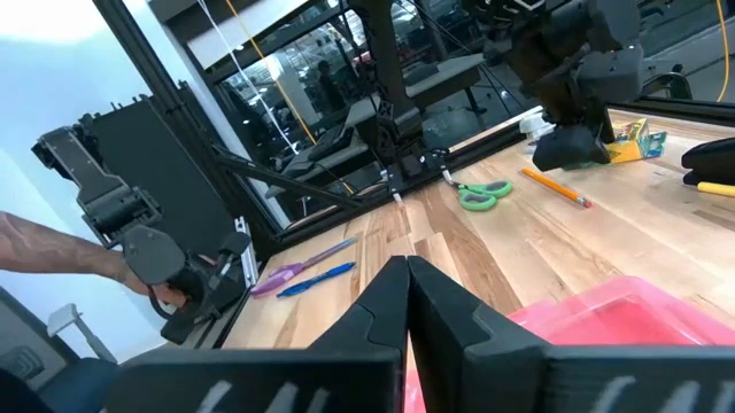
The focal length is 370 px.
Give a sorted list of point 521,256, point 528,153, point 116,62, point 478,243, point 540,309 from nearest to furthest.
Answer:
1. point 540,309
2. point 521,256
3. point 478,243
4. point 528,153
5. point 116,62

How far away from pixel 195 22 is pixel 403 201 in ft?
12.149

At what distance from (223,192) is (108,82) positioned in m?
3.040

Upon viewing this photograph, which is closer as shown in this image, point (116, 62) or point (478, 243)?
point (478, 243)

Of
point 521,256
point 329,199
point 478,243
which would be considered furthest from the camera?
point 329,199

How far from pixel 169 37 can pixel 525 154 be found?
3753mm

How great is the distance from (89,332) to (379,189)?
5.547ft

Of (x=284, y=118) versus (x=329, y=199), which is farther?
(x=284, y=118)

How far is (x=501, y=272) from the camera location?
401 mm

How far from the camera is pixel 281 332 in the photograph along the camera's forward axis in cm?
50.0

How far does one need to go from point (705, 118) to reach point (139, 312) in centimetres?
316.3

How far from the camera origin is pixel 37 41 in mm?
2582

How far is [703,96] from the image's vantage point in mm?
2496

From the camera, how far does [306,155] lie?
137.8cm

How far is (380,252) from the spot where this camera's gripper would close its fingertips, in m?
0.470

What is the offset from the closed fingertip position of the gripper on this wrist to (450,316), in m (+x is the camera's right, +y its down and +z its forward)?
(0.003, 0.001, -0.041)

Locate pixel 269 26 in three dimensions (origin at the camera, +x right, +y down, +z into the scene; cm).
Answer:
(-99.9, -170.6, 349.2)

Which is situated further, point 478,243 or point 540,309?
point 478,243

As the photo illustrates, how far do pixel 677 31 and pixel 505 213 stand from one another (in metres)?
3.906

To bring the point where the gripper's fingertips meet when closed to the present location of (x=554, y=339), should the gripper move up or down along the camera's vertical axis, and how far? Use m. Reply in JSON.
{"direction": "down", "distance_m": 0.087}

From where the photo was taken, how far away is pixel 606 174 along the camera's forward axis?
18.72 inches

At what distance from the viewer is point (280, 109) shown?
368.5 cm

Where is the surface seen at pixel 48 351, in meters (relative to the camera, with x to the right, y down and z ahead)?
(-1.484, 0.657, 1.672)

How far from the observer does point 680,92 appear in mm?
572

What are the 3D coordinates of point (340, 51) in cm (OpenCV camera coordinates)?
(-33.0, -149.5, 354.5)

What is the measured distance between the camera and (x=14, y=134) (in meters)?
2.235

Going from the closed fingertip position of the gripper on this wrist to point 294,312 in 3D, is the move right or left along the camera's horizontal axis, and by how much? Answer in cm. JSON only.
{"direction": "left", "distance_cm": 12.6}
